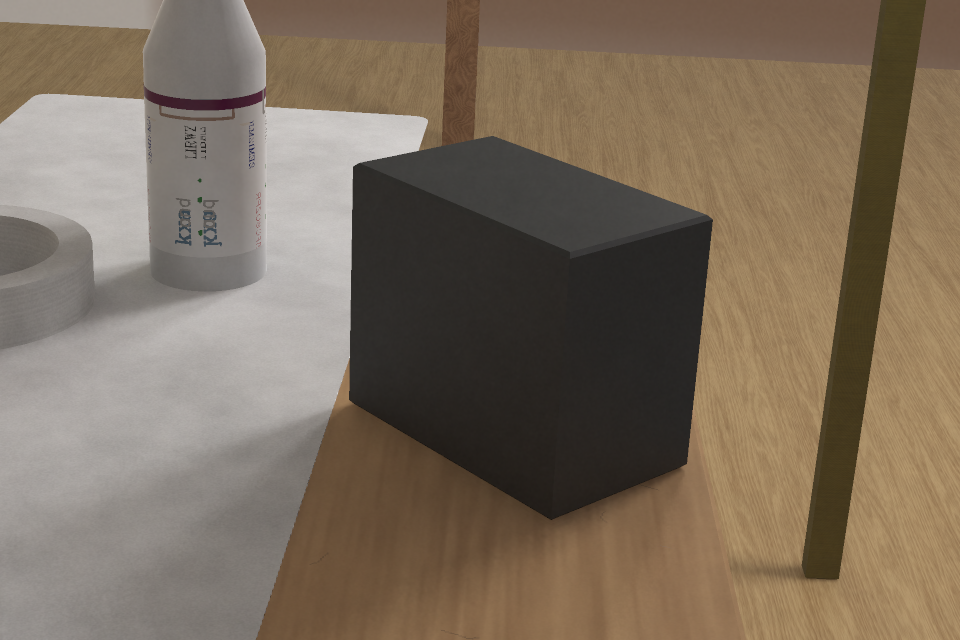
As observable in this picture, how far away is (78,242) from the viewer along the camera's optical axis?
0.656 m

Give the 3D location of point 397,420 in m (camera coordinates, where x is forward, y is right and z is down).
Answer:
(0.567, -0.028, 0.035)

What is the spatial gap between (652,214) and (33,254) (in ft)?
0.953

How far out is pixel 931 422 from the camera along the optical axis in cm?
279.0

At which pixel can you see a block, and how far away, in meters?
(526, 318), 0.502 meters

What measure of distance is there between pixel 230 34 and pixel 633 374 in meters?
0.233

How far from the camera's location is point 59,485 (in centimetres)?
52.2

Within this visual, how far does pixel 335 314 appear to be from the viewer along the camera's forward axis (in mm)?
662

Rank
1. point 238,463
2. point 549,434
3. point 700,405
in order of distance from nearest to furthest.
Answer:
point 549,434
point 238,463
point 700,405

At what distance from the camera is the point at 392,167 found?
0.550m

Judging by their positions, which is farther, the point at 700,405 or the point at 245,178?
the point at 700,405

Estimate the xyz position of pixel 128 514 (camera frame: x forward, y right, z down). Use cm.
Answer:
(50.7, -10.9, 6.0)

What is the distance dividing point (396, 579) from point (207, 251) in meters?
0.233

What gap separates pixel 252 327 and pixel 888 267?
9.824ft

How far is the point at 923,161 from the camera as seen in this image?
13.841 ft

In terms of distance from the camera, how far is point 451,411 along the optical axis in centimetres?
54.2

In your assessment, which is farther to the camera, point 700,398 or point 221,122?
point 700,398

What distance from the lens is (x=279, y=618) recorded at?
1.507ft
